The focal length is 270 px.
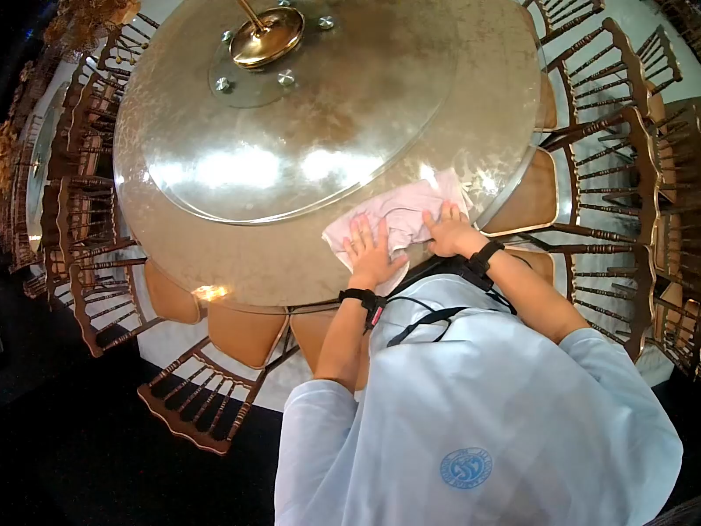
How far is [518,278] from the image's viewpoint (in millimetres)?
341

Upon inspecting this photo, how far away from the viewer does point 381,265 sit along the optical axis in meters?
0.530

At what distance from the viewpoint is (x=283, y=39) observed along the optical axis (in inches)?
20.42

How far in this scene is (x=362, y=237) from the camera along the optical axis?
1.913 feet

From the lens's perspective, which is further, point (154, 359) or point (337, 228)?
point (154, 359)

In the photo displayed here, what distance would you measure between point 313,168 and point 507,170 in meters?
0.452

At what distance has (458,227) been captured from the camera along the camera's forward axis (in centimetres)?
43.7

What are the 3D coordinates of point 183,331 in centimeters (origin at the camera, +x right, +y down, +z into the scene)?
(-106.2, 43.6, 143.6)

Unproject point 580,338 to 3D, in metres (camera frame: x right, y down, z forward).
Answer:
(0.272, 0.096, 0.228)

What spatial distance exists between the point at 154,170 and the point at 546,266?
1371 mm

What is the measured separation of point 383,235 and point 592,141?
1673mm

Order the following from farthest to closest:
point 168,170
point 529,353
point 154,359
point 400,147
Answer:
point 154,359 > point 168,170 > point 400,147 > point 529,353

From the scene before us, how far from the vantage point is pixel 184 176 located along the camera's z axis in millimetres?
614

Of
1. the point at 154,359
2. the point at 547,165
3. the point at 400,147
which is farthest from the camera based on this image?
the point at 154,359

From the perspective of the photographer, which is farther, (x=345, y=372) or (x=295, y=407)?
(x=345, y=372)

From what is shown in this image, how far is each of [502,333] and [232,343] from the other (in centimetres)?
97.0

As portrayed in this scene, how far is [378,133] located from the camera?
558 millimetres

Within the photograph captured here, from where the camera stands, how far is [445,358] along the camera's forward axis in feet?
1.033

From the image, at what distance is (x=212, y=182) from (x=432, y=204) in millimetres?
545

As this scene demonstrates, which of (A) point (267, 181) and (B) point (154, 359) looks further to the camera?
(B) point (154, 359)

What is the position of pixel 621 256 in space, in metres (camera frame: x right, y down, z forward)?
(1.867, -0.017, 1.162)

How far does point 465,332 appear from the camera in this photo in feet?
1.092

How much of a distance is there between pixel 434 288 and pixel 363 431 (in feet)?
1.032
